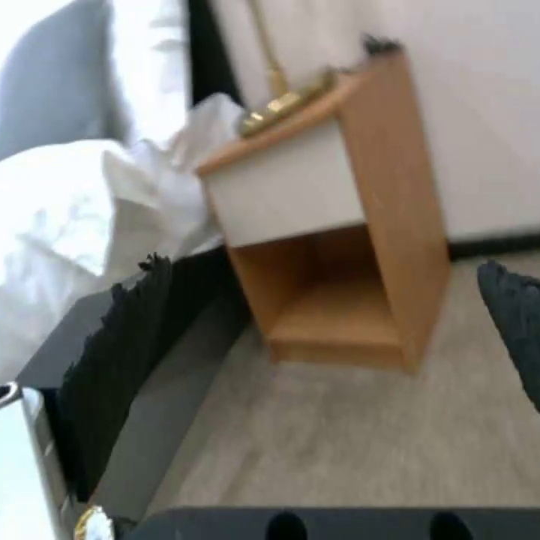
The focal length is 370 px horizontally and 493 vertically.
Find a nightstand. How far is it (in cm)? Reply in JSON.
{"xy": [325, 203], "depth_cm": 67.7}
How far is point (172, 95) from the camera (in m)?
0.921
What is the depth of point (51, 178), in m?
0.614
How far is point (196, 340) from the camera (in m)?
1.017
